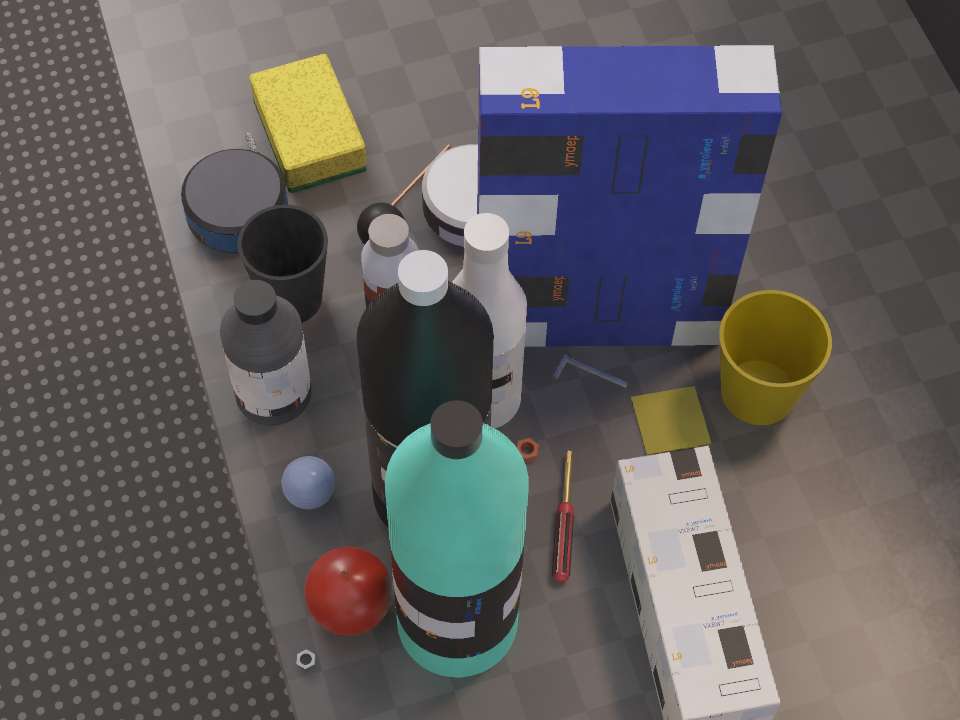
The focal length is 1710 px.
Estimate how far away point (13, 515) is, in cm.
207.3
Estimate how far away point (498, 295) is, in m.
1.18
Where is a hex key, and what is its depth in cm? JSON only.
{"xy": [586, 368], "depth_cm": 134.5}
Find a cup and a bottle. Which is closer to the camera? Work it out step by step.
Cup: pixel (287, 253), depth ≈ 136.5 cm
Bottle: pixel (457, 540), depth ≈ 101.8 cm
Compare the depths: 101.8 < 136.5
Closer: bottle
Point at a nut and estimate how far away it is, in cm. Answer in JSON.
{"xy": [303, 655], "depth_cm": 122.7}
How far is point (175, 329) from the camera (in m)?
2.20
